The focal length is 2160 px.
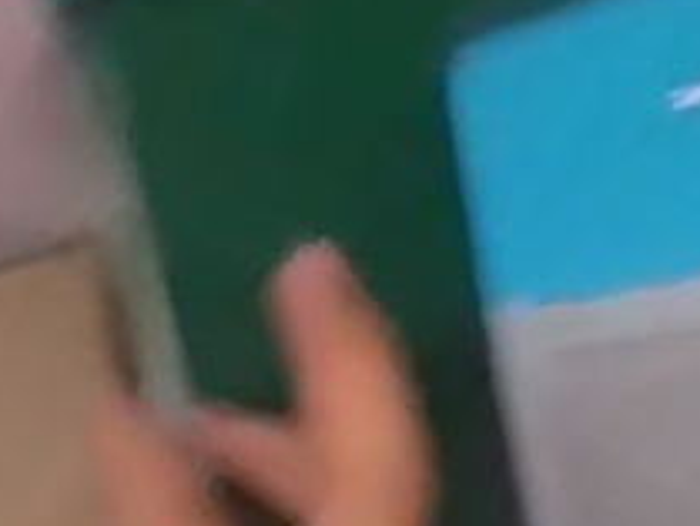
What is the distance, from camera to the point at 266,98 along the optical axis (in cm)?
87.5

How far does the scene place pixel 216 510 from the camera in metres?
0.432

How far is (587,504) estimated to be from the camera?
1.769 ft

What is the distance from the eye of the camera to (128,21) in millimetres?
879

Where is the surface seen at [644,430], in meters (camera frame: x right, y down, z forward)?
(0.071, 0.041, 0.520)

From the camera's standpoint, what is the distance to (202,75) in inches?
34.25

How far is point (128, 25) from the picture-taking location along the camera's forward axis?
87.7 cm

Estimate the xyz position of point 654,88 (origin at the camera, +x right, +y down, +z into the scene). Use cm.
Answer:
(7.7, -4.4, 54.3)

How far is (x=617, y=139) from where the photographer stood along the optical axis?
1.768ft

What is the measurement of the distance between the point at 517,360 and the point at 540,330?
0.40 inches

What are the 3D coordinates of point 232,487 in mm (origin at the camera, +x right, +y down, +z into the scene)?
(-23, 45, 434)

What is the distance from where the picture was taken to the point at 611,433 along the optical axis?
521 millimetres

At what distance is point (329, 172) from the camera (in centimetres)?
86.2

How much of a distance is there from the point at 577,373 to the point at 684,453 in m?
0.040
